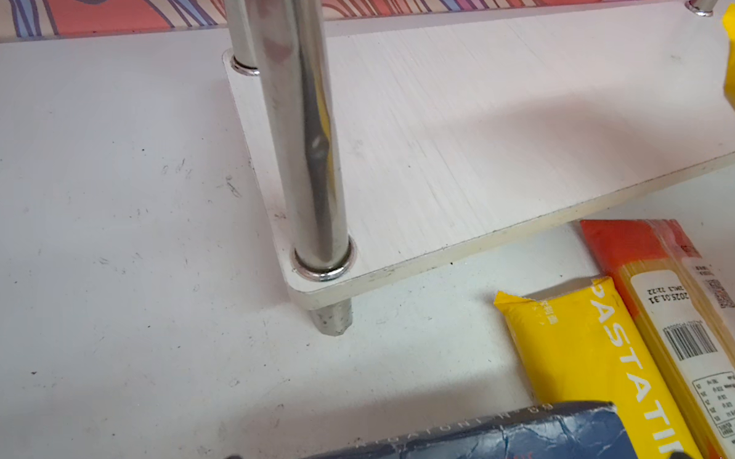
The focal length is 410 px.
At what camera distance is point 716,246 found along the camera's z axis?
29.2cm

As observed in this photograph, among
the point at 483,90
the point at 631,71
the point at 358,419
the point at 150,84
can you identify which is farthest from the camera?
the point at 150,84

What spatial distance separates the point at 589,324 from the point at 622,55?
0.799 ft

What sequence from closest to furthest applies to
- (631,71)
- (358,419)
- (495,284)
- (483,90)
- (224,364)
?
(358,419) < (224,364) < (495,284) < (483,90) < (631,71)

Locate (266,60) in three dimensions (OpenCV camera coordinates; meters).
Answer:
(-0.028, -0.047, 0.134)

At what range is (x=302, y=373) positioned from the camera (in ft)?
0.807

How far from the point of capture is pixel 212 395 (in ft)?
0.792

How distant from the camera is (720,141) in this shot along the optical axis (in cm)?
26.9

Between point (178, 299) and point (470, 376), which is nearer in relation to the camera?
point (470, 376)

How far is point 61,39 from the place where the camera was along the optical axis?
1.529ft

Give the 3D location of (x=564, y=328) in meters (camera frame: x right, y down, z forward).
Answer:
(0.117, 0.055, 0.226)

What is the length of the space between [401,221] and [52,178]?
25.7 cm

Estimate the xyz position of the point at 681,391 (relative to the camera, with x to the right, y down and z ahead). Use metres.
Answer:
(0.180, 0.087, 0.204)

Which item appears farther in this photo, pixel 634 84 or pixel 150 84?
pixel 150 84

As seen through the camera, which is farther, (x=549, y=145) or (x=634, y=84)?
(x=634, y=84)

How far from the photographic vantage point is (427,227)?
22.3 centimetres

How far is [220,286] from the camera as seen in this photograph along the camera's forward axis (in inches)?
11.09

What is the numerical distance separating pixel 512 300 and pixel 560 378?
0.175ft

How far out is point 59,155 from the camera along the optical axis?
350mm

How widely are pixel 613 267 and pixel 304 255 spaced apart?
0.683 ft

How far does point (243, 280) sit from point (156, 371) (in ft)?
0.211

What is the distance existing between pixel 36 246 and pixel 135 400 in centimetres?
12.5

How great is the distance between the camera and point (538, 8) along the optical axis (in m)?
0.554
